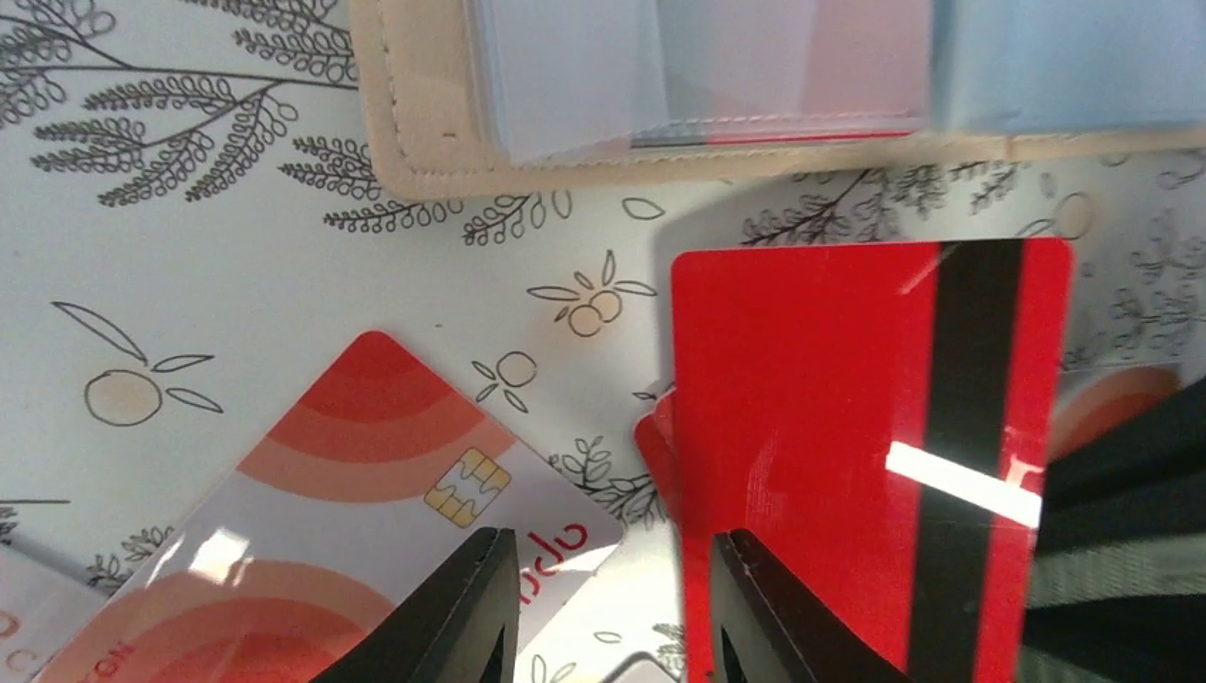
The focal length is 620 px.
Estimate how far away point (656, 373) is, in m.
0.100
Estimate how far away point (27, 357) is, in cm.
7.6
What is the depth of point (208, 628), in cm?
8.8
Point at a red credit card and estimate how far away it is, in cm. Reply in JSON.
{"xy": [868, 355], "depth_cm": 9.0}
